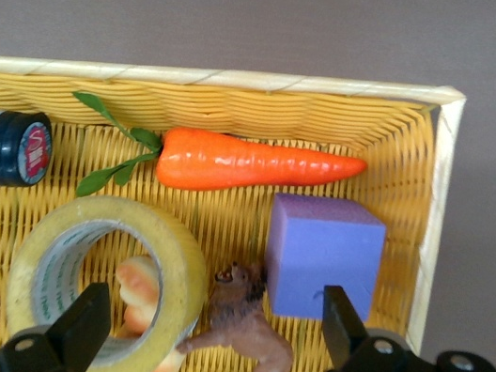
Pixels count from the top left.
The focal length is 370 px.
> Measuring x from the photo's centre, increasing to the left, is the purple block seen at (327, 248)'s horizontal error negative or positive?
Negative.
> If the photo were cut along a vertical line running between the tape and the purple block seen at (327, 248), which piece would hold the tape, the left or right one?
Left.
> If something struck the small black cylinder seen at (7, 148) on its left as seen in the photo, would the small black cylinder seen at (7, 148) move toward the edge or the middle of the frame?
The middle.
> Ranking the objects by how close they appear to the image's bottom edge, closest first, does the carrot rank above the tape?
No.
> If the toy lion slid into the small black cylinder seen at (7, 148), which way would the small black cylinder seen at (7, 148) get knocked from the camera's view, right or left?
Left.
